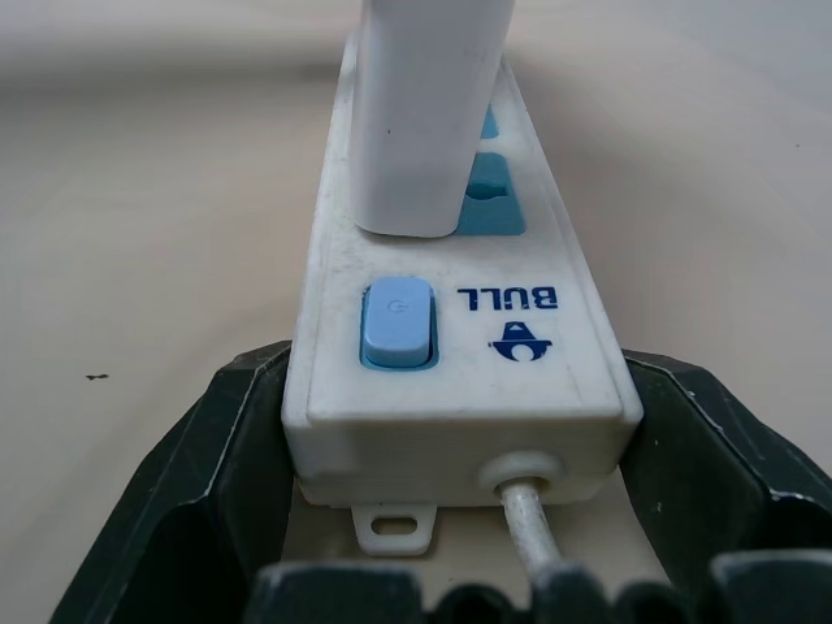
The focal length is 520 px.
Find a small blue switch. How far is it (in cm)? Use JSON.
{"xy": [397, 304], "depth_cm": 8.3}
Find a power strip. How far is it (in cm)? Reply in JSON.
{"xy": [455, 377], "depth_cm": 7.7}
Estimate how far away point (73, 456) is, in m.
0.09
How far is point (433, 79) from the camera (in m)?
0.07
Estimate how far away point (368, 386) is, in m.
0.08
